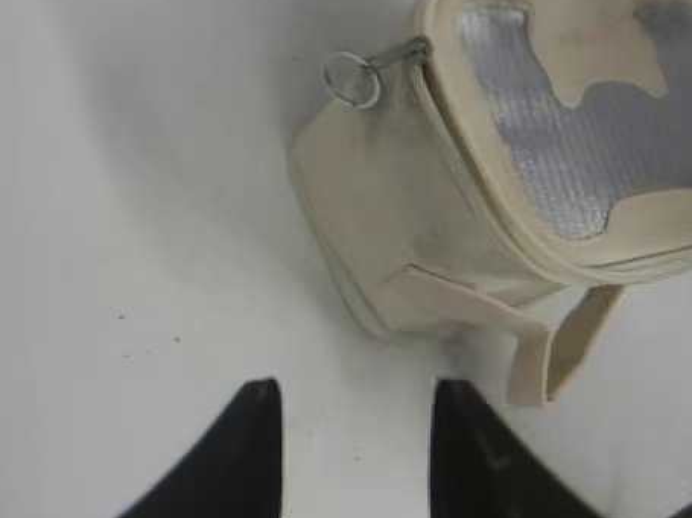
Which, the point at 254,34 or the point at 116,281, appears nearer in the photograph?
the point at 116,281

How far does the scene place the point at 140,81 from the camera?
0.394 meters

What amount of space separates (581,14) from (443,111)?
10.1cm

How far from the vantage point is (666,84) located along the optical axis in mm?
355

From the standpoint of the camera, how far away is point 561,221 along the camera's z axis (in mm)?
304

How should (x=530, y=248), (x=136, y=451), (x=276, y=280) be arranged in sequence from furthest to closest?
(x=276, y=280)
(x=136, y=451)
(x=530, y=248)

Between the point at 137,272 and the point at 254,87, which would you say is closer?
the point at 137,272

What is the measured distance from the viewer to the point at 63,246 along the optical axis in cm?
35.2

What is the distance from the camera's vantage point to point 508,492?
0.277ft

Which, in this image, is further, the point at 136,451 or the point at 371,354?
the point at 371,354

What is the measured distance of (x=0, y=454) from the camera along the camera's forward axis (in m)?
0.317

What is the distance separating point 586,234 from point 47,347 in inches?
9.38

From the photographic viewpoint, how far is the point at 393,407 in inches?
16.04

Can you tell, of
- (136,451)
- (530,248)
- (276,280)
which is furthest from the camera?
(276,280)

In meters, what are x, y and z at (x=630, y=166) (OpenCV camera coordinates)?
(0.125, -0.041, 0.330)

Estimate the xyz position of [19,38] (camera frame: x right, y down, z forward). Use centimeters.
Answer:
(-16.3, -11.0, 37.1)

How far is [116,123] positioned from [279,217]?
0.319 feet

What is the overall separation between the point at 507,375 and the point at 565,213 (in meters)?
0.166

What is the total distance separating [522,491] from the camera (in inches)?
3.34

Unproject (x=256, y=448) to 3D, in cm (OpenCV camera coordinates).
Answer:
(-1.1, 2.4, 9.4)

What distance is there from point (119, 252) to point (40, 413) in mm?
82

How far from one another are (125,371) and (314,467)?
105 mm

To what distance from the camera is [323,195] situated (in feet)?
1.277
